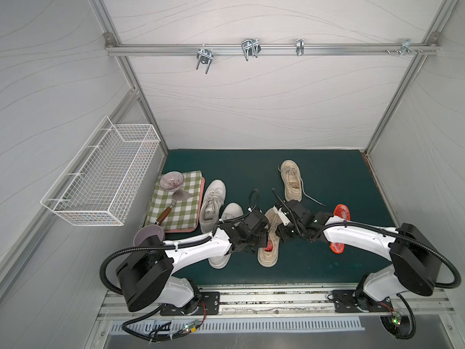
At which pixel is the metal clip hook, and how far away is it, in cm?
(300, 49), 79.0 cm
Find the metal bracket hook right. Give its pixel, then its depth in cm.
(405, 46), 77.5 cm
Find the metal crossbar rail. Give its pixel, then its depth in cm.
(111, 49), 78.0 cm
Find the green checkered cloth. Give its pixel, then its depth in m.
(184, 214), 0.976 m
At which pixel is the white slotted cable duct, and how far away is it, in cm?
(150, 328), 71.3 cm
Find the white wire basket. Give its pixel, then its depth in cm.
(97, 187), 68.8 cm
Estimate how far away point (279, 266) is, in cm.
83.5
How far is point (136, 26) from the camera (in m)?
0.785
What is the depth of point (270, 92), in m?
0.993
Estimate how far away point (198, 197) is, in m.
1.027
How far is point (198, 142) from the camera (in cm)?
123.1
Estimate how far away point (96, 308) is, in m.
0.744
